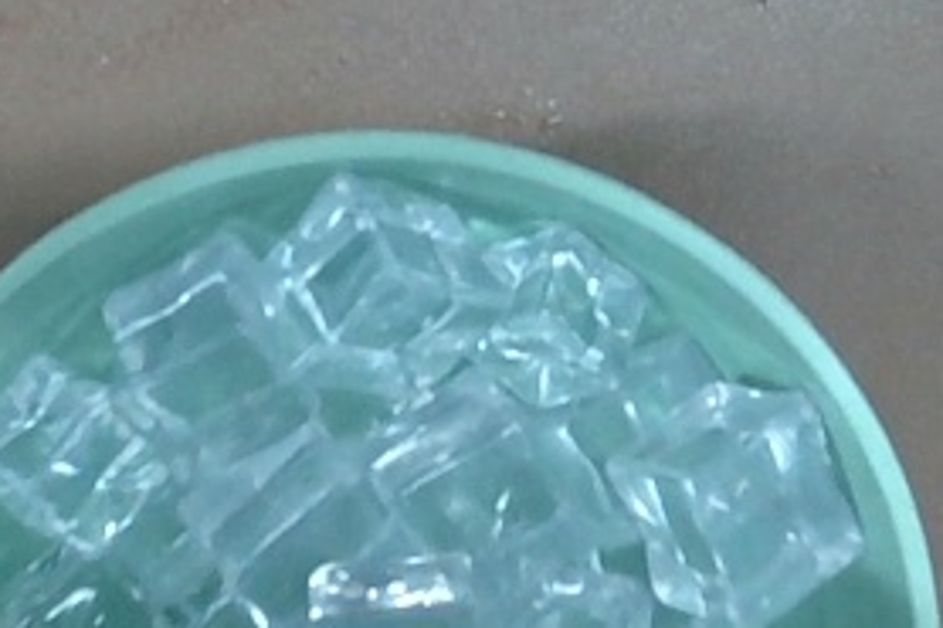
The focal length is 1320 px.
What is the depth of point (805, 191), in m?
0.20
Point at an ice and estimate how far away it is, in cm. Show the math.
Position in the image: (730, 490)
Edges: (690, 403), (785, 613)
Apparent span = sqrt((785 - 690)^2 + (613 - 403)^2) = 230 px
Real span: about 2.9 cm
Depth = focal length * real span / apparent span = 1320 * 2.9 / 230 = 16.6 cm
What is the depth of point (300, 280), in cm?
16.0
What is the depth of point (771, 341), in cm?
15.6
